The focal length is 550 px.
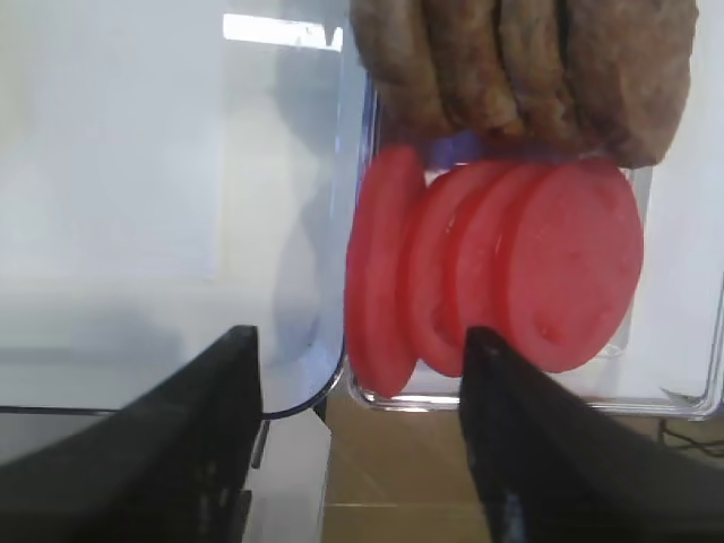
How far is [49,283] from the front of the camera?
0.21 m

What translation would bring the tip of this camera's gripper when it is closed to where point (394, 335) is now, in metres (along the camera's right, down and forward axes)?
(0.010, 0.001, 0.055)

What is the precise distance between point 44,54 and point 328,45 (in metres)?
0.10

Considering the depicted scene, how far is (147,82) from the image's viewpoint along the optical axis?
0.20 metres

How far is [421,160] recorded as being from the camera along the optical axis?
0.616ft

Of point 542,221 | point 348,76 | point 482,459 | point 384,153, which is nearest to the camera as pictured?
point 482,459

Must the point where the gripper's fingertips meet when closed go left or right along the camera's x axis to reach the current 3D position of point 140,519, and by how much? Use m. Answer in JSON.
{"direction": "left", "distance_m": 0.024}

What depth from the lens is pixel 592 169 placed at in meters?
0.20

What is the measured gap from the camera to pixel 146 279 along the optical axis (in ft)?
0.70

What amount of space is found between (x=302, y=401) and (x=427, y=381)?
0.156 feet

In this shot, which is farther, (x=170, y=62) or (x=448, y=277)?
(x=170, y=62)

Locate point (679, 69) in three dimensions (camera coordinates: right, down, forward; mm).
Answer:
(113, -66, 200)

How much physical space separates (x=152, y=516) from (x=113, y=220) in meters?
0.17

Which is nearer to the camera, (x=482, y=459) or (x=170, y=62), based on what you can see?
(x=482, y=459)

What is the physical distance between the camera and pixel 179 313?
0.708 feet

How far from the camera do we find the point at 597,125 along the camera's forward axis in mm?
171

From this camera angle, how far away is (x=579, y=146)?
183 mm

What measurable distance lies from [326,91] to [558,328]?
0.12 meters

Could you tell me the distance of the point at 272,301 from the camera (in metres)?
0.22

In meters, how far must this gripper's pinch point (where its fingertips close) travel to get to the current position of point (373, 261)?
0.04

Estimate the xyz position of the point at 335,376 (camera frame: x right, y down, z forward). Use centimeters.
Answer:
(-1.1, 4.5, 20.3)

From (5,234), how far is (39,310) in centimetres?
3.0

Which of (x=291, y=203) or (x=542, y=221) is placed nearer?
(x=542, y=221)

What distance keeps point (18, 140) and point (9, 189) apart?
18 mm

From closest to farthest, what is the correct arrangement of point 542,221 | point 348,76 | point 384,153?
point 384,153
point 542,221
point 348,76

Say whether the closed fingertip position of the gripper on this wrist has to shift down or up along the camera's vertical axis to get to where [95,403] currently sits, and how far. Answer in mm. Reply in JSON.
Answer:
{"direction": "down", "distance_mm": 27}

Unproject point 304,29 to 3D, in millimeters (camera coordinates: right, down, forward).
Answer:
(-23, -84, 208)
